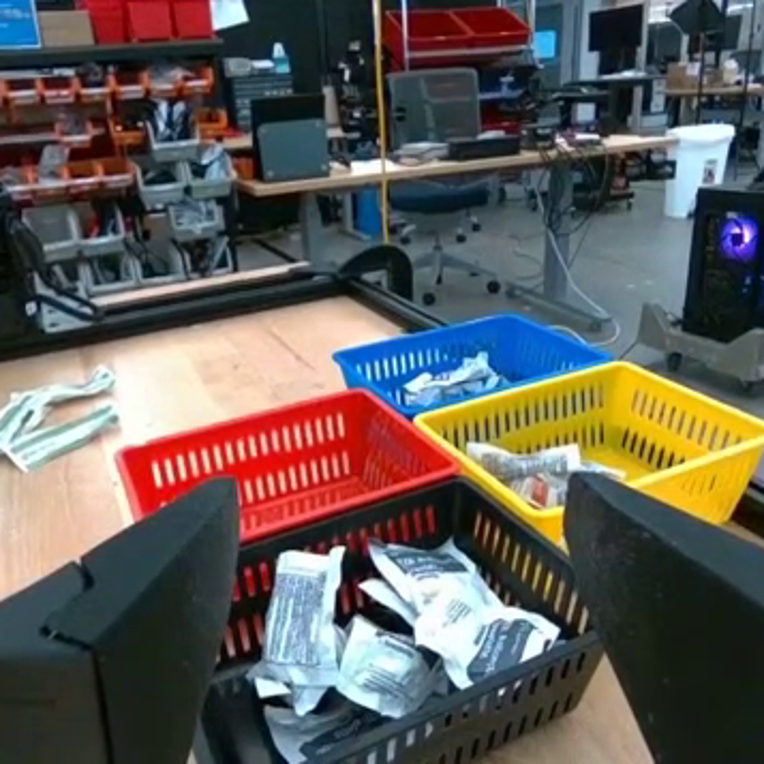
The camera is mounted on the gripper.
**Which sits nearest the claw tips: the yellow tray located at (683, 444) or the black tray located at (474, 720)?**
the black tray

**Which sits nearest the claw tips: the white packet located at (388, 679) or the red tray located at (322, 454)?**
the white packet

